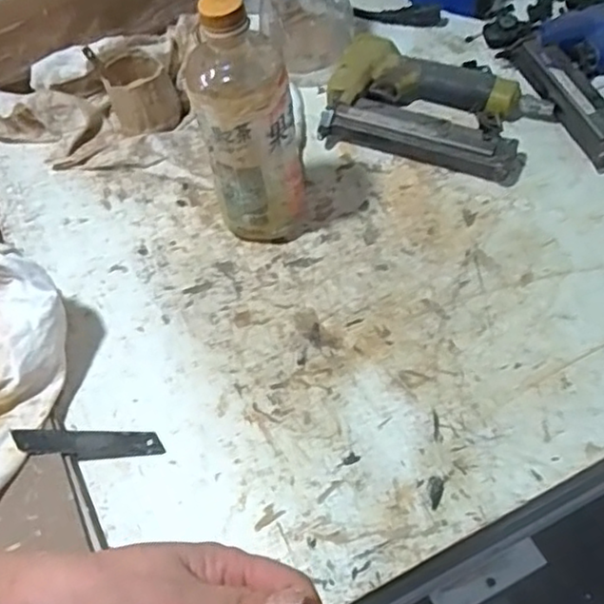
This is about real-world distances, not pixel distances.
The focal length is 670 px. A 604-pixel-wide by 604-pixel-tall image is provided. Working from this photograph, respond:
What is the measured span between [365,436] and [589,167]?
333 millimetres

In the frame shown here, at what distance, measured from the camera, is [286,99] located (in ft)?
1.56

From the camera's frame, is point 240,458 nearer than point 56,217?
Yes

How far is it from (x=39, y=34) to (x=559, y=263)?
0.51 meters

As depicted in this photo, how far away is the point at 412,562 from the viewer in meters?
0.41

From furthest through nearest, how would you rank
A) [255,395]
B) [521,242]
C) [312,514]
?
[521,242]
[255,395]
[312,514]

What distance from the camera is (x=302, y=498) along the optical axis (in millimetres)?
440

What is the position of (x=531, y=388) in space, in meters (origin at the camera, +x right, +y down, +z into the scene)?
(0.162, 0.061, 0.479)

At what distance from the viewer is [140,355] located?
0.51 metres

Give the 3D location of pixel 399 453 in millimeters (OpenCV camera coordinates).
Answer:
(65, 101, 454)

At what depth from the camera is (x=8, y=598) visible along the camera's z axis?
0.27m

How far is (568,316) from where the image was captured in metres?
0.51

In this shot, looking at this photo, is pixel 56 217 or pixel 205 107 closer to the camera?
pixel 205 107

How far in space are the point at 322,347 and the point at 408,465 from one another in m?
0.11

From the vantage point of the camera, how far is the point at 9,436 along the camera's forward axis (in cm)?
45.2

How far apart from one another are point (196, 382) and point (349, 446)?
0.12 m

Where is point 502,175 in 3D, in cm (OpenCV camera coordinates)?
(17.7, -11.1, 59.4)

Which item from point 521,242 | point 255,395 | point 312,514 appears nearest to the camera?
point 312,514

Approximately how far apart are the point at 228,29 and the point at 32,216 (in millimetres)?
284

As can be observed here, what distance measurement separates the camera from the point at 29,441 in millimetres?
453

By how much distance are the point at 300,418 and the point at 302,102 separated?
354 mm

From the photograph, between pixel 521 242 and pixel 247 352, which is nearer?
pixel 247 352

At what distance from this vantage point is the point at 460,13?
748 mm
